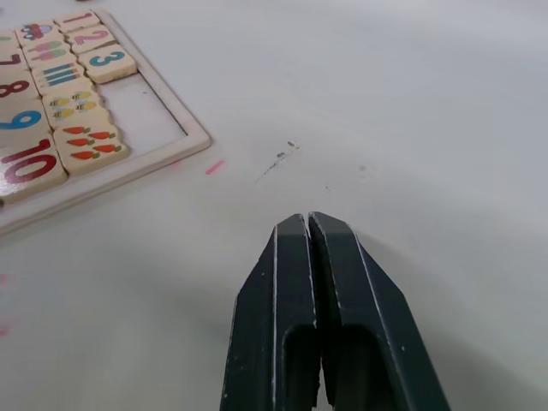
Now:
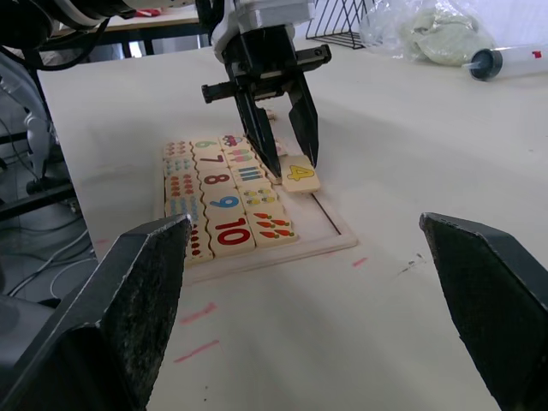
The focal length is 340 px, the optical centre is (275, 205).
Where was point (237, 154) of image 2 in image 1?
[43, 50]
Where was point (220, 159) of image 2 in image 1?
[16, 60]
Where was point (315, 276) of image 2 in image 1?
[153, 200]
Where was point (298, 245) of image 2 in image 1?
[129, 161]
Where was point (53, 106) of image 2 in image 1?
out of view
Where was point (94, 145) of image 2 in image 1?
out of view
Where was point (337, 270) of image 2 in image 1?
[184, 184]
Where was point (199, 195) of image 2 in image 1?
out of view
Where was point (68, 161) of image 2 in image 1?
out of view
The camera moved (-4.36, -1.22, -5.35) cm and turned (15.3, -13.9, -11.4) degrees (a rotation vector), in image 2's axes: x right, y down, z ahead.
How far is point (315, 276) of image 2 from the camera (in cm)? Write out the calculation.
Same point in image 1: (153, 200)
Lens distortion: small
With the camera's turn undone = (153, 200) rotated by (-15.3, 13.9, 11.4) degrees = (233, 275)
Parallax in x = 233 - 315 = -82 px
Pixels from centre = 233 - 275 = -42 px
Depth = (focal length * move right - pixels from centre * move ahead) / parallax = (340 * (-4.36) - (-42) * (-5.35)) / (-82) = (-1482.4 - 224.7) / (-82) = -1707.1 / (-82) = 20.8 cm
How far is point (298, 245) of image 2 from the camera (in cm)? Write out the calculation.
Same point in image 1: (129, 161)
Lens distortion: small
With the camera's turn undone = (129, 161) rotated by (-15.3, 13.9, 11.4) degrees = (221, 234)
Parallax in x = 221 - 298 = -77 px
Pixels from centre = 221 - 275 = -54 px
Depth = (focal length * move right - pixels from centre * move ahead) / parallax = (340 * (-4.36) - (-54) * (-5.35)) / (-77) = (-1482.4 - 288.9) / (-77) = -1771.3 / (-77) = 23.0 cm
